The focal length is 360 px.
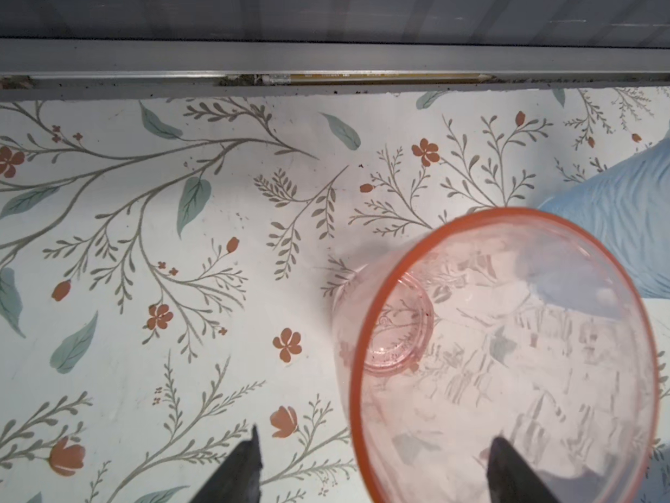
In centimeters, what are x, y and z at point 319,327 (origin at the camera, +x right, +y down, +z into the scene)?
(-0.8, 4.2, 21.9)

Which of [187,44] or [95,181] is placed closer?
[95,181]

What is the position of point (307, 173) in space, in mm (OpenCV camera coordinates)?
(-15, -45, 230)

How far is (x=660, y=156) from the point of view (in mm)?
150

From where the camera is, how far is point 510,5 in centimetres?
24.6

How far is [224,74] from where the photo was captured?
9.75 inches

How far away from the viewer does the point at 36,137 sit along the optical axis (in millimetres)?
214

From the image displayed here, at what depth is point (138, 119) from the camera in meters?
0.22

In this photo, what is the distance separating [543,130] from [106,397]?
1.040ft

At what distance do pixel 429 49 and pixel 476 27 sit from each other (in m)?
0.04

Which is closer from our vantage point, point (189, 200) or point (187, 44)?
point (189, 200)

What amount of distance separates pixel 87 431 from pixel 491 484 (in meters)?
0.20

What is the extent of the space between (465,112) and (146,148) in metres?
0.20

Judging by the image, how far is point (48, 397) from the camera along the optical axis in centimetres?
19.9

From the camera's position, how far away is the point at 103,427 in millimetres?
200

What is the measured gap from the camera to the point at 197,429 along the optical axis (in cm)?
20.4

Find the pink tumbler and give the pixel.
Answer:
(524, 347)

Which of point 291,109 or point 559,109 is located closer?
point 291,109

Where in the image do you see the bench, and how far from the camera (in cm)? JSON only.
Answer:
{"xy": [74, 263], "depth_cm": 20.8}
